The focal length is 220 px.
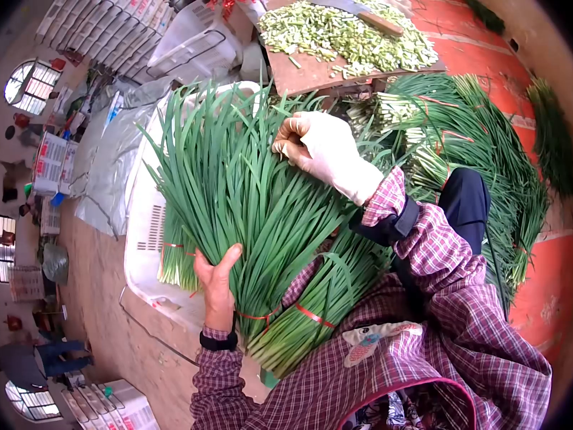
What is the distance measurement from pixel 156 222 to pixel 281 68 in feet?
2.251

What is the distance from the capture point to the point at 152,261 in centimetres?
71.2

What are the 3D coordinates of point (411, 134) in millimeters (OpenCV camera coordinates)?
(367, -236, 537)

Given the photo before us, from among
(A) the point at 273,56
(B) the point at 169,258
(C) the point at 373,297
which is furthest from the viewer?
(B) the point at 169,258

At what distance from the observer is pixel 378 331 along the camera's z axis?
25.9cm

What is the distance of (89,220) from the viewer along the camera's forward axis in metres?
0.757

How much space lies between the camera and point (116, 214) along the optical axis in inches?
25.58

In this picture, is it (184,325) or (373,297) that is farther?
(184,325)

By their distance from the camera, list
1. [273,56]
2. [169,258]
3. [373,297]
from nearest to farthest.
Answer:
1. [373,297]
2. [273,56]
3. [169,258]

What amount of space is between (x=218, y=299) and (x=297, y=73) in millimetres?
484

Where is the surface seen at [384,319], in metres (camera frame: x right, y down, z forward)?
(0.171, 0.181, 0.323)

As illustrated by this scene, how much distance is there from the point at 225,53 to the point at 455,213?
1126 millimetres

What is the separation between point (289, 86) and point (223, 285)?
41.9 cm

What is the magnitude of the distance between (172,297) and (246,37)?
136.6 centimetres

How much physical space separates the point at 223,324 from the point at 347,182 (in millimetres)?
289

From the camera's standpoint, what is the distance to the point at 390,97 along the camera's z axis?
467 millimetres

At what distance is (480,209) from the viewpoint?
33.7cm

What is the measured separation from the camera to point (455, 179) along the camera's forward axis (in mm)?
401

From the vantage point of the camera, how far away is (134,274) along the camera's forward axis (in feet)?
2.063

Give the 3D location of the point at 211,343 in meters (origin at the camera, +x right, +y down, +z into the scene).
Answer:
(-0.124, 0.213, 0.304)

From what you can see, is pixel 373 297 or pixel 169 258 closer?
pixel 373 297

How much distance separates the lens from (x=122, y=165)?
26.39 inches
